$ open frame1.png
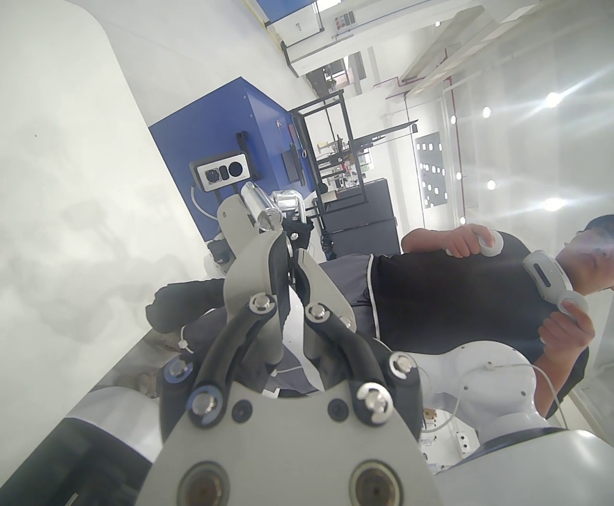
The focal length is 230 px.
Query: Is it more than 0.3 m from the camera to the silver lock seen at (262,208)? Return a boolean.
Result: False
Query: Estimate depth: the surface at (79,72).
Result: 0.36 m.
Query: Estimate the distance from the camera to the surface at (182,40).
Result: 1.69 m.
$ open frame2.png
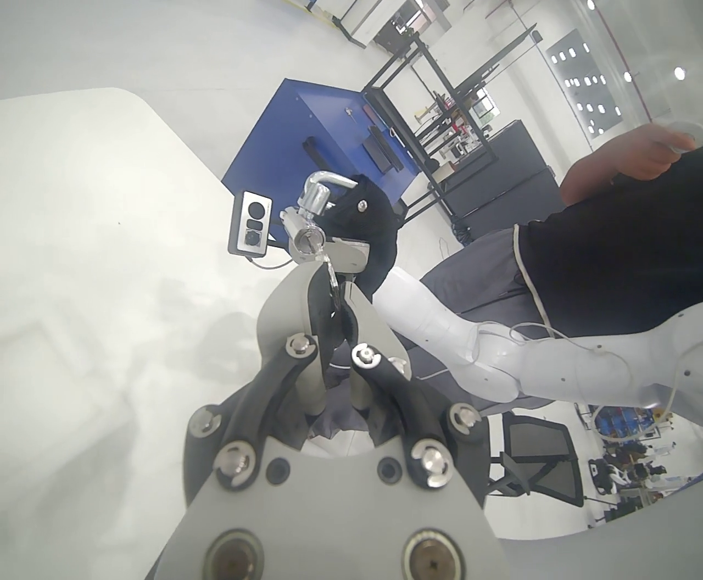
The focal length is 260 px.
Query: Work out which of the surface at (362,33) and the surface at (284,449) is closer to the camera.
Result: The surface at (284,449).
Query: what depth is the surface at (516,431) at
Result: 1.40 m.
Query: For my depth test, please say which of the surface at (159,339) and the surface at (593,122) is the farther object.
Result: The surface at (593,122).
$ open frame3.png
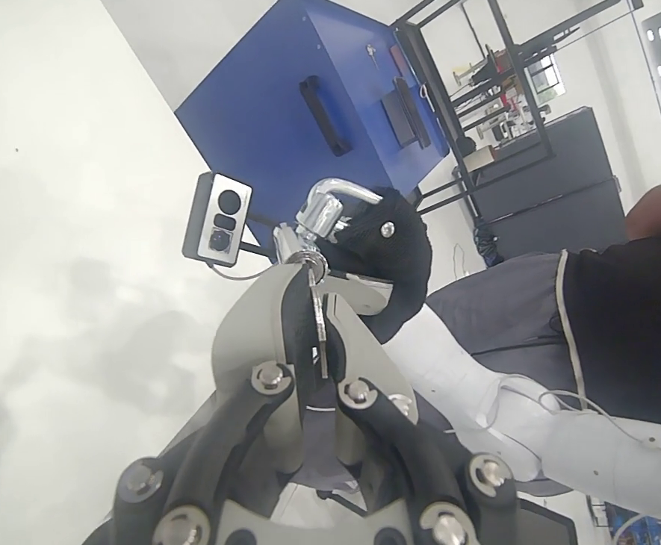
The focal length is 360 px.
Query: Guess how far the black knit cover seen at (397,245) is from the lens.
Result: 0.18 m.
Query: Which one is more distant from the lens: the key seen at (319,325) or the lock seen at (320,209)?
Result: The lock.
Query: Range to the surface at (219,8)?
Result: 1.78 m.
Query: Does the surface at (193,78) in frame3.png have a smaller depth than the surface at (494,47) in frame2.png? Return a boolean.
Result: True
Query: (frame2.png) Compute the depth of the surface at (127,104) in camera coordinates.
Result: 0.47 m.
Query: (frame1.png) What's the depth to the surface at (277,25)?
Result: 4.26 m.
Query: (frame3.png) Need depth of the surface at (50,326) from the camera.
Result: 0.33 m.
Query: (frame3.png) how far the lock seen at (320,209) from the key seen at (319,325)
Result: 0.06 m.
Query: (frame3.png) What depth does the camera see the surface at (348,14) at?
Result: 0.82 m.
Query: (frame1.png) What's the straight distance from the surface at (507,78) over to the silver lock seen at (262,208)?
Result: 5.86 m.
